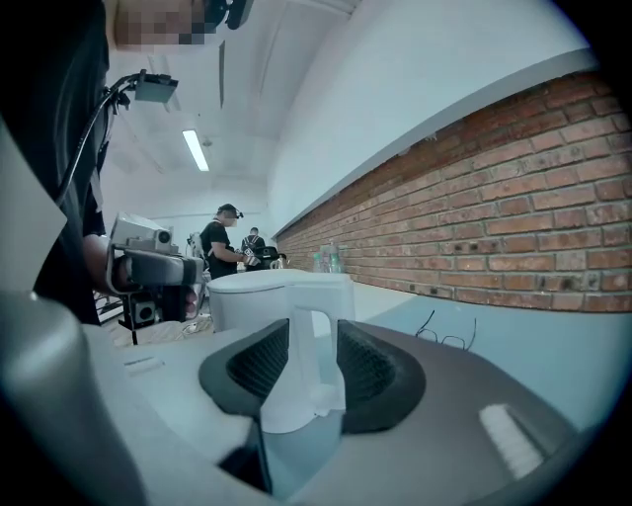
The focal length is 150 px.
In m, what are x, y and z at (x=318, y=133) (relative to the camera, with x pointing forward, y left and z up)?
(1.065, -0.029, 0.949)

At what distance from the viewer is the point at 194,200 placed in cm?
307.5

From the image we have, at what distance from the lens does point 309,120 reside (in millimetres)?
1185

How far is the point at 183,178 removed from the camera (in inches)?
114.47

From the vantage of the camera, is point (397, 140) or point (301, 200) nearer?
point (397, 140)

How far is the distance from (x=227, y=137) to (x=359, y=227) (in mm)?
2849

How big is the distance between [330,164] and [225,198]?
349.3 cm

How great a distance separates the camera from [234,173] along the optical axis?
3307 millimetres

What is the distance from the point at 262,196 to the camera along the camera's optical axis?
12.357 feet

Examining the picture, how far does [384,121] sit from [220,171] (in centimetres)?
394.9

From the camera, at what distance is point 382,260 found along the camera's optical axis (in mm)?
771

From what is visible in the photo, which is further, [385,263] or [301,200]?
[301,200]

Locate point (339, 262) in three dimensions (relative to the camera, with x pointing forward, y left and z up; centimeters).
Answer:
(96.9, -15.9, -9.5)

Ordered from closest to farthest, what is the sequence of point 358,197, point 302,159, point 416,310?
point 416,310
point 358,197
point 302,159

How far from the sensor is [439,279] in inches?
19.04

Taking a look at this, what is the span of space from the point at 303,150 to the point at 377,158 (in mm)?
1007

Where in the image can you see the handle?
(309, 356)

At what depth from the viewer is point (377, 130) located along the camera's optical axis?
1.836 ft
